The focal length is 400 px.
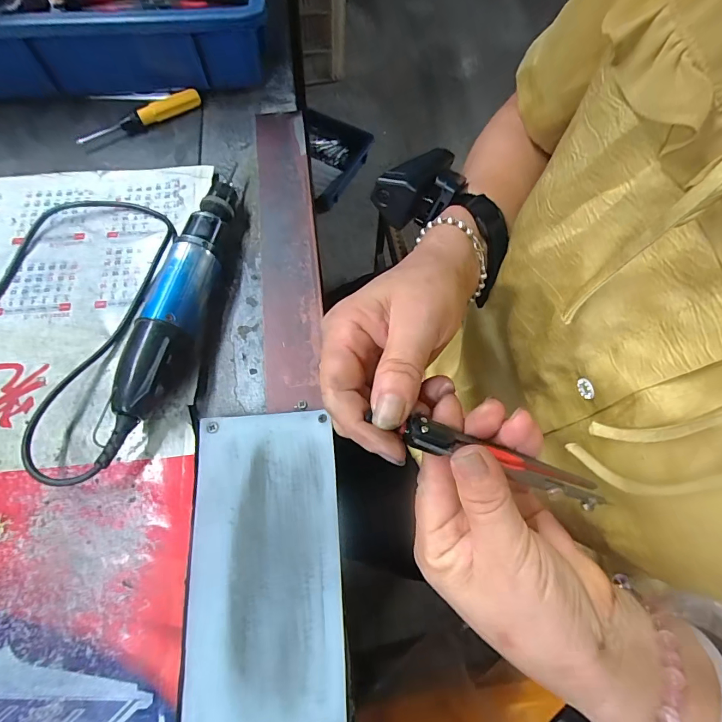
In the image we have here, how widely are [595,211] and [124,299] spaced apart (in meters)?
0.34

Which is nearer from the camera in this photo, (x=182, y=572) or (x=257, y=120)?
(x=182, y=572)

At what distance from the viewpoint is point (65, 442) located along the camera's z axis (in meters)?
0.29

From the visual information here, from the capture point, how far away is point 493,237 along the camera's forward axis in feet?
0.86

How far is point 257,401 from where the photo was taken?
30.5cm

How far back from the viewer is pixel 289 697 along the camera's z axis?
0.752 feet

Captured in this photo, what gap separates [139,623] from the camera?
24.6 cm

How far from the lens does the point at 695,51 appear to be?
5.87 inches

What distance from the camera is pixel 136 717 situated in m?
0.23

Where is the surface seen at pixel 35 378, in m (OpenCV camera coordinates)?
(-0.248, 0.014, 0.307)

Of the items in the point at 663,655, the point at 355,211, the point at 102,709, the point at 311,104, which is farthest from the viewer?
the point at 311,104

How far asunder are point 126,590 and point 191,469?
8.0 centimetres

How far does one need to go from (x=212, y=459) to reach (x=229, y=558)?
6.5 cm

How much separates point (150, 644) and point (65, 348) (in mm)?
221

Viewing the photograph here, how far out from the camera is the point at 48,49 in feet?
1.23

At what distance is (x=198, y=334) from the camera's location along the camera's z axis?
30.4 cm

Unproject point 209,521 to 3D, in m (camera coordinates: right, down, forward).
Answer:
(-0.099, 0.106, 0.265)

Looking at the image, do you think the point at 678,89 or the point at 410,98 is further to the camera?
the point at 410,98

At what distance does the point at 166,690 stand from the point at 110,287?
29.2 cm

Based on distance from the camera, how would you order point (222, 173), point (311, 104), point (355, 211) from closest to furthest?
point (222, 173)
point (355, 211)
point (311, 104)

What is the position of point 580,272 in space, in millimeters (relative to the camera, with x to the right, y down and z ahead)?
(112, -45, 205)

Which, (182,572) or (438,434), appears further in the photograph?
(182,572)

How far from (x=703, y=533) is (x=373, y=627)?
0.75 m
